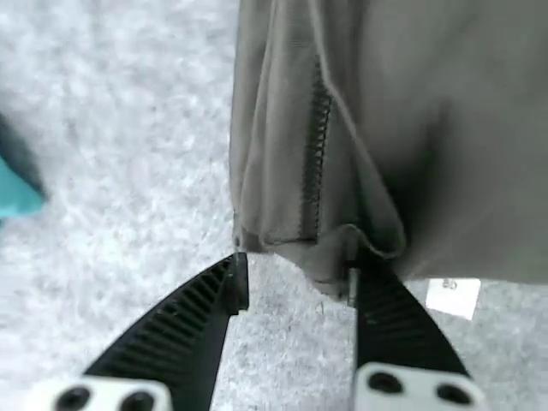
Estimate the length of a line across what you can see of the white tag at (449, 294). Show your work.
Actual size ~ 2.1 cm
Endpoints: (427, 289), (476, 300)
Size in pixels = sqrt((476 - 427)**2 + (300 - 289)**2) = 50 px
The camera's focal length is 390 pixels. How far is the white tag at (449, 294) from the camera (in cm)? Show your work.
Distance from the camera = focal length * actual size / size in pixels = 390 * 2.1 / 50 = 16.4 cm
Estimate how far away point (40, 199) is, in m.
0.133
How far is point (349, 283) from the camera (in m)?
0.121
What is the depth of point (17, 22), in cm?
10.6
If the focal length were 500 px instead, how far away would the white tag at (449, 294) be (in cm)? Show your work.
Distance from the camera = focal length * actual size / size in pixels = 500 * 2.1 / 50 = 21.0 cm
